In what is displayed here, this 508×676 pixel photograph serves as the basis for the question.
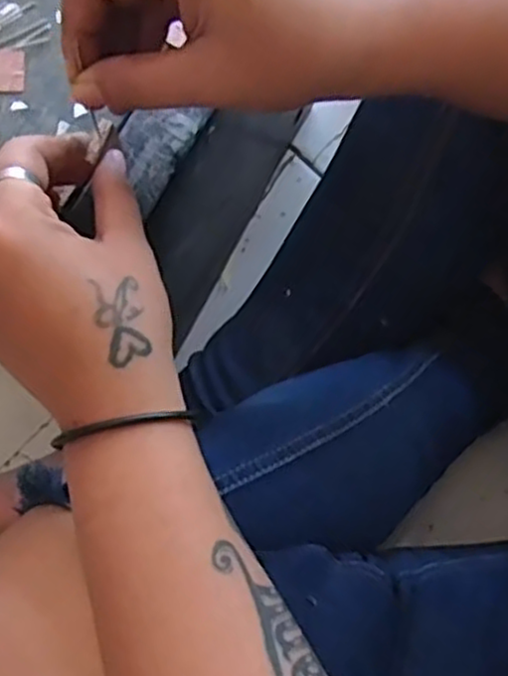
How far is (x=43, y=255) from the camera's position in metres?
0.248

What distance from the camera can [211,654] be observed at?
23.3 cm

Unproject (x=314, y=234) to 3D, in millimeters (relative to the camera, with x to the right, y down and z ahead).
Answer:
(34, -58, 413)

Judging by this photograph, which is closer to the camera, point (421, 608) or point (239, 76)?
point (239, 76)

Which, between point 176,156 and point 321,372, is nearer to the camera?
point 176,156

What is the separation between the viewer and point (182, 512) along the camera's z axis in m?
0.250

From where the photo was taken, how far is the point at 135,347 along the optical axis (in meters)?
0.257

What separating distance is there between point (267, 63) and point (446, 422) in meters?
0.243

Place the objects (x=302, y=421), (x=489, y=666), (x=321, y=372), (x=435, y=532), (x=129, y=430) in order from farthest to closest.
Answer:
(x=435, y=532), (x=321, y=372), (x=302, y=421), (x=489, y=666), (x=129, y=430)

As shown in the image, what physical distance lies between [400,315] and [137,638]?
0.246 meters

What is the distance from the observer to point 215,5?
0.237m

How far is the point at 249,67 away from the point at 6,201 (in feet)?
0.310

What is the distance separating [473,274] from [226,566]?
229 millimetres

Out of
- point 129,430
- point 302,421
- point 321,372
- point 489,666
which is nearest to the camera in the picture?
point 129,430

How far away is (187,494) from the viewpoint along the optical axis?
0.254 m

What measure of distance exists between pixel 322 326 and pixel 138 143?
0.512 ft

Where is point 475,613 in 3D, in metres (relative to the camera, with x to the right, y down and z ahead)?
(0.107, 0.133, 0.339)

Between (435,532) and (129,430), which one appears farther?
(435,532)

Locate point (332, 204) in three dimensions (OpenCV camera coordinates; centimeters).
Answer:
(4.4, -7.3, 40.4)

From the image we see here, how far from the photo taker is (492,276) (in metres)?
0.396

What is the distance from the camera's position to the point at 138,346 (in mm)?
257

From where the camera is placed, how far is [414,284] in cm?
40.8

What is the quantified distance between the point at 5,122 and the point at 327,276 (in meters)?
0.189
